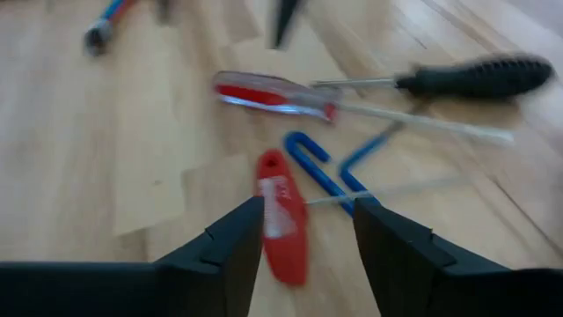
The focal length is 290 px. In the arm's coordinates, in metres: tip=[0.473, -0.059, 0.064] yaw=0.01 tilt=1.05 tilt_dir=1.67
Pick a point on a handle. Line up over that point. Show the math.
Handle: pixel (497, 77)
Spot straight below the gripper: (318, 262)
Gap right in the image ≈ 0.129 m
Gap up in the image ≈ 0.109 m
Image right, in the arm's axes = (cos(yaw), sin(yaw)) = (cos(0.01), sin(0.01)) = (1.000, 0.010)
Image up, in the arm's axes = (-sin(yaw), cos(yaw)) = (-0.010, 1.000)
Move = gap right · image right + gap up · image up = 0.129 · (1.000, 0.010) + 0.109 · (-0.010, 1.000) = (0.128, 0.110) m
New position = tip + move = (0.473, -0.059) + (0.128, 0.110) = (0.601, 0.051) m
Distance to move = √(0.128² + 0.110²) = 0.169 m
Lined up already (within 0.02 m)? 0.169 ≥ 0.02, so no
